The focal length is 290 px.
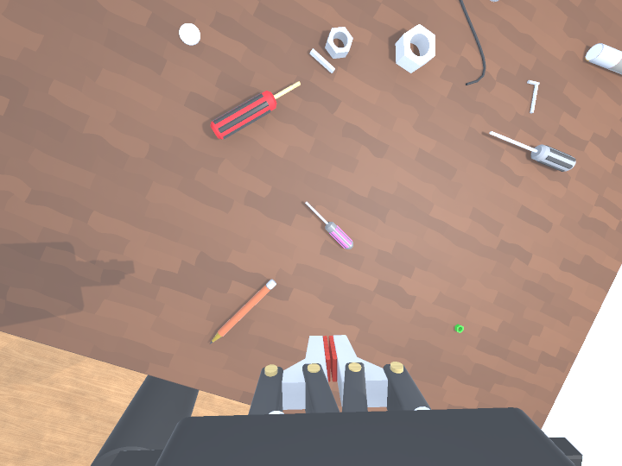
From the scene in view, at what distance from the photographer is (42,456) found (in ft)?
3.64

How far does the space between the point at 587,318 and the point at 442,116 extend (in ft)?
1.26

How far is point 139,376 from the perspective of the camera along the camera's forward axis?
3.749 feet

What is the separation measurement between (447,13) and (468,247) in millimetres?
292

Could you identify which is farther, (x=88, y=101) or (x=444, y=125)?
(x=444, y=125)

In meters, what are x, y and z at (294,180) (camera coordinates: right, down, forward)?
(-0.020, -0.061, 0.337)

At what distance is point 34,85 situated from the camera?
28.2 cm

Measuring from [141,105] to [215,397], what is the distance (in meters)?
1.25

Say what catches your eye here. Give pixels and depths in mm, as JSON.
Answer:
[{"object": "screwdriver", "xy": [335, 231], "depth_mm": 340}, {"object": "nut", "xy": [342, 36], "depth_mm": 323}, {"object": "coin", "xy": [189, 34], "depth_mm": 299}, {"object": "pen", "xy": [244, 310], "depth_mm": 334}]

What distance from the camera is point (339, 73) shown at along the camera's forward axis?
0.33 metres

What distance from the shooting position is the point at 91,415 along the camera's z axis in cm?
112.5

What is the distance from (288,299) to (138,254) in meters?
0.17

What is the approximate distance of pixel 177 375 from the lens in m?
0.34

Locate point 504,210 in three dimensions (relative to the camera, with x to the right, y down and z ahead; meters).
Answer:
(0.265, -0.030, 0.394)

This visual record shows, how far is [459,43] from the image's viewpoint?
0.36 meters

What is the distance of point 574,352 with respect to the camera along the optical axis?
17.44 inches

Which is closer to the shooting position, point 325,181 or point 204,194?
point 204,194
